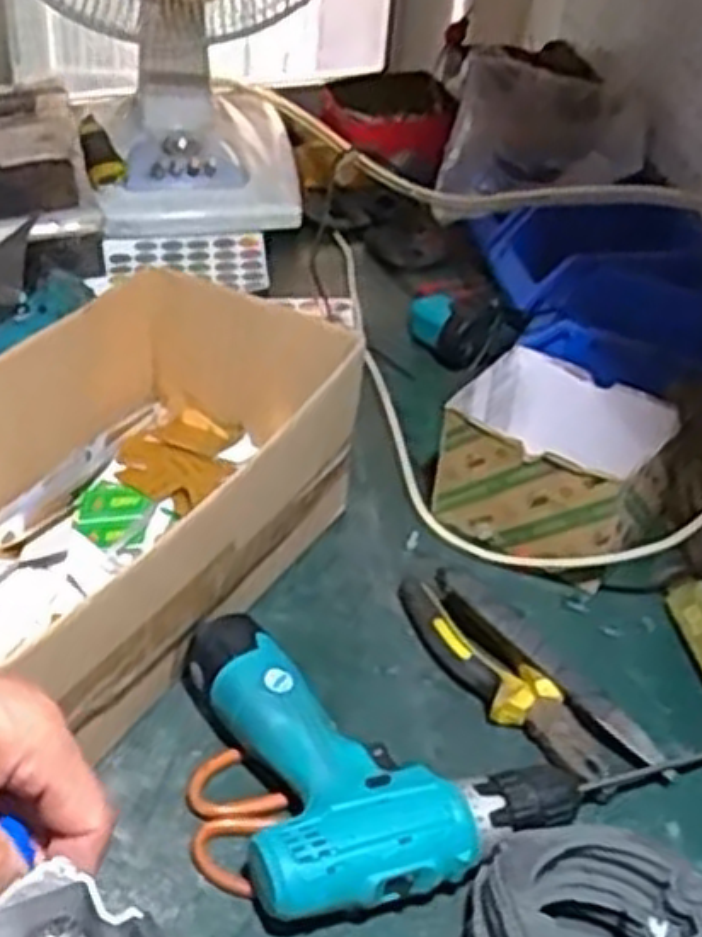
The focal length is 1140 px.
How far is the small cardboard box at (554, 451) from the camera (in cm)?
80.8
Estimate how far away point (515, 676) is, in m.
0.700
